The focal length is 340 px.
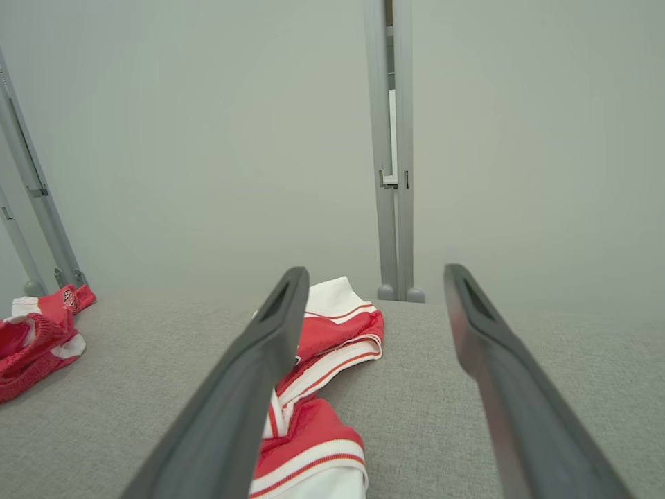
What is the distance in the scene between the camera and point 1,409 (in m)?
0.355

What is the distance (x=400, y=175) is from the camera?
2.265 ft

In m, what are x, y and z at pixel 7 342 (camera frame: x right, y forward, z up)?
(-0.346, 0.380, -0.099)

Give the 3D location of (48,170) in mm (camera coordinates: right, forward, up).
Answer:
(-823, 1038, 229)

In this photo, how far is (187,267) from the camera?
992 millimetres

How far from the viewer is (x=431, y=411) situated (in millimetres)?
283

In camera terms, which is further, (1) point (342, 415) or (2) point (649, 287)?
(2) point (649, 287)

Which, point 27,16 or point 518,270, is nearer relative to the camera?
point 518,270

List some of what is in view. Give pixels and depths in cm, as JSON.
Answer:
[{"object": "shorts", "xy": [4, 353], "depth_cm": 38.1}, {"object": "jersey", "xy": [336, 333], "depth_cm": 34.9}]

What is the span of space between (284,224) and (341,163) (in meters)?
0.210

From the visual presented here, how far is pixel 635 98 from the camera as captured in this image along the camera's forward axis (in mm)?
506

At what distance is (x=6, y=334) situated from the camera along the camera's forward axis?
0.377 meters

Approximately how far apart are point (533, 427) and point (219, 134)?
2.803 feet

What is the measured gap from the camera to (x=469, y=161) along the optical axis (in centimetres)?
63.3

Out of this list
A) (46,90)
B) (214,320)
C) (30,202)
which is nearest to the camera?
(214,320)

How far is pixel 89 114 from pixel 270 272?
61.7cm

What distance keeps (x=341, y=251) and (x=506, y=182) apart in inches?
15.11

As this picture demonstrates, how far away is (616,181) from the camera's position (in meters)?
0.555
